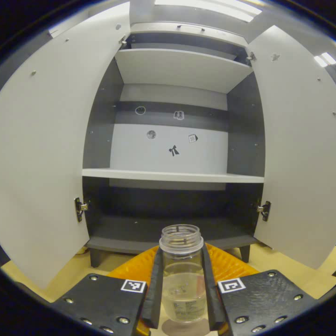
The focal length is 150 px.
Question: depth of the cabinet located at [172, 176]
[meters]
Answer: 0.338 meters

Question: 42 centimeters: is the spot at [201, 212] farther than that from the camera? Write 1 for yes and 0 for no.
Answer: 1

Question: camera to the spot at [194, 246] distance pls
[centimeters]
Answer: 11.5 centimeters

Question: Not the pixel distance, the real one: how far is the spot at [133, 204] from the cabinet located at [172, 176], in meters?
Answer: 0.325 meters

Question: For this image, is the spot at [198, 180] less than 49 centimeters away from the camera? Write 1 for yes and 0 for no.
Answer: 1

